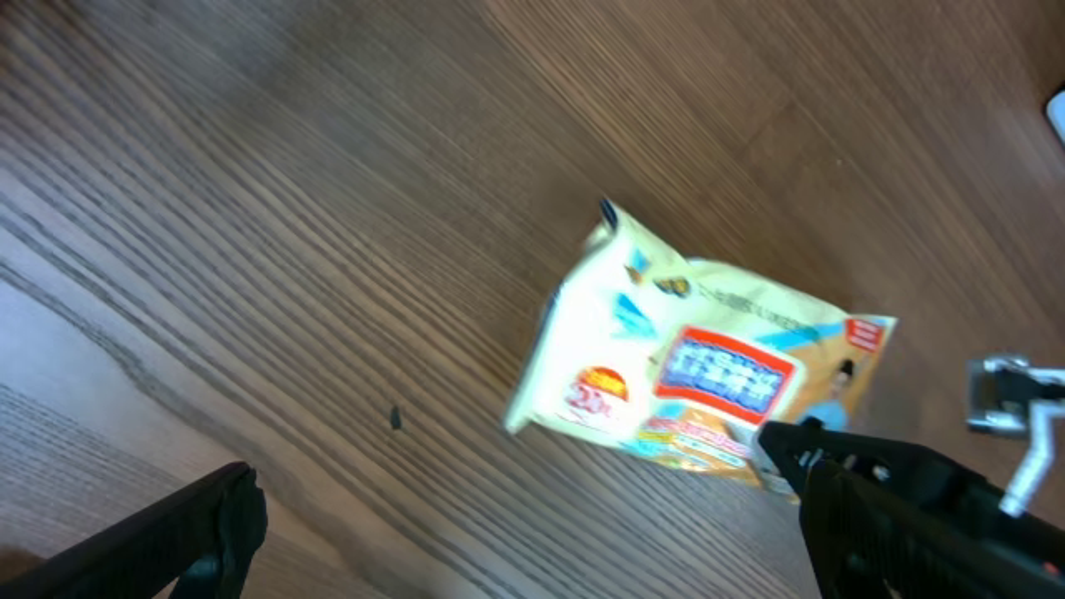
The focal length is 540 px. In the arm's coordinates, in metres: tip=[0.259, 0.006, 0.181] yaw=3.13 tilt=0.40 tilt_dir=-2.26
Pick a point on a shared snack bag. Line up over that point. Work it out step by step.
Shared snack bag: pixel (689, 351)
Going straight down, the gripper lands at: (434, 312)
Gap right in the picture ≈ 0.137 m
Gap up in the picture ≈ -0.022 m
Picture right, in the arm's axes = (cos(yaw), sin(yaw)) = (cos(3.13), sin(3.13)) = (-1.000, 0.012)
Picture up, in the arm's axes = (-sin(yaw), cos(yaw)) = (-0.012, -1.000)
Move = gap right × picture right + gap up × picture up = 0.137 × (-1.000, 0.012) + (-0.022) × (-0.012, -1.000) = (-0.137, 0.024) m
Target = tip + move = (0.259, 0.006) + (-0.137, 0.024) = (0.122, 0.030) m
Length of the move = √((-0.137)² + 0.024²) = 0.139 m
Already lined up (within 0.02 m)? 0.139 ≥ 0.02, so no
